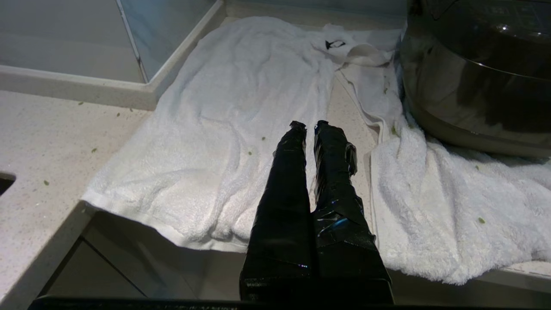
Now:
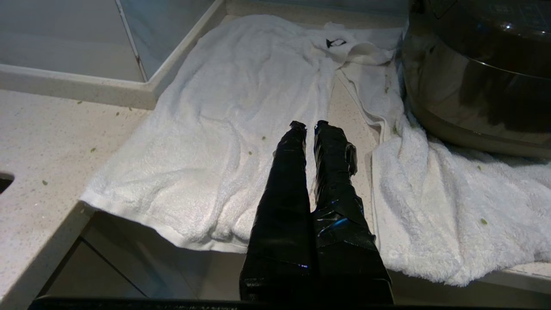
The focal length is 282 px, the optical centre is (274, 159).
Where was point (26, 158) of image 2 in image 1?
[27, 158]
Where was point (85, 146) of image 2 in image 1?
[86, 146]
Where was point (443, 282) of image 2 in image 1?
[441, 281]
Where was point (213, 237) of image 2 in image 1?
[213, 237]
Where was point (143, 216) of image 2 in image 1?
[143, 215]
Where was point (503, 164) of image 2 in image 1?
[501, 164]
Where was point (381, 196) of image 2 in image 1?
[380, 195]
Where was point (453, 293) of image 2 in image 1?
[451, 292]
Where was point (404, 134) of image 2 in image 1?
[402, 134]
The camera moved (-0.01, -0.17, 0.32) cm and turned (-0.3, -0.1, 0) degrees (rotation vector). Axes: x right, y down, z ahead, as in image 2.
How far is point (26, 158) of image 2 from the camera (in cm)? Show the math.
Same point in image 1: (27, 158)
Lens distortion: small
With the camera's turn undone = (27, 158) rotated by (0.3, 0.1, 0) degrees = (28, 157)
Shift in x = 28 - 26 = 2 px, too small to triangulate
Depth ~ 39.0 cm
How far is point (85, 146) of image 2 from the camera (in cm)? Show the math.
Same point in image 1: (86, 146)
Lens distortion: small
With the camera's turn undone = (86, 146) rotated by (0.3, 0.1, 0) degrees = (87, 145)
Shift in x = 87 - 85 = 2 px, too small to triangulate
Depth ~ 41.1 cm
